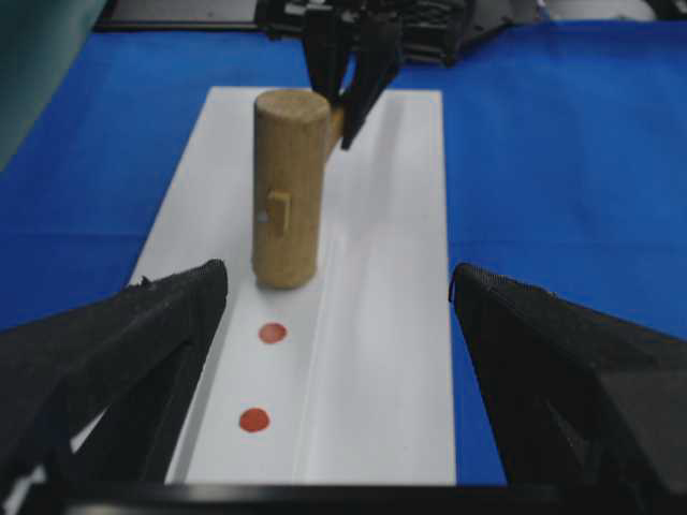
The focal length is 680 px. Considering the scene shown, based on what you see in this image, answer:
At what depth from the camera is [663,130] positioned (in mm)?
590

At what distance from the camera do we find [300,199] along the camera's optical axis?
15.41 inches

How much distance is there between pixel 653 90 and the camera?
635 mm

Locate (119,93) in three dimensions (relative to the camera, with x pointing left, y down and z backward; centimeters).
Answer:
(20.5, -15.4, -65.8)

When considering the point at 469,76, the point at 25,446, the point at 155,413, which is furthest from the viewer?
the point at 469,76

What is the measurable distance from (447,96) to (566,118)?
0.109 meters

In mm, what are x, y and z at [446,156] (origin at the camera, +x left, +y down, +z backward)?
(-96, -82, -574)

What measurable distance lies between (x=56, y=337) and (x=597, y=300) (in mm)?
414

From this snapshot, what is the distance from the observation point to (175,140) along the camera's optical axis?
1.972ft

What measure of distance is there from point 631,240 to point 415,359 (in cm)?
19.8

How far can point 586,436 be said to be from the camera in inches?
3.67

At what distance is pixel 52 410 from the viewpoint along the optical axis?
0.090 meters

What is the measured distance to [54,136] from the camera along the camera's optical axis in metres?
0.611

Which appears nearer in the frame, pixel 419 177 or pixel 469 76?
pixel 419 177

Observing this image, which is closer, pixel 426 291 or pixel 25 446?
pixel 25 446

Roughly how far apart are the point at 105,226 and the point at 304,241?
19.0cm

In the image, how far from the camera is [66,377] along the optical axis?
9.2cm

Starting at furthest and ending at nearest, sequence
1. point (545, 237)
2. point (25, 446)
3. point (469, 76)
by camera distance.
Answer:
point (469, 76) > point (545, 237) > point (25, 446)

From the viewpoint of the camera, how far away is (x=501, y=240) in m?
0.500

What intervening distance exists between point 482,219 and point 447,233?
0.032 meters

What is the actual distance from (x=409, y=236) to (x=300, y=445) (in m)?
0.189

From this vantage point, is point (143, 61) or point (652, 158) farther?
point (143, 61)

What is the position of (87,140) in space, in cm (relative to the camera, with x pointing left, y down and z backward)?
(21.7, -10.1, -60.6)
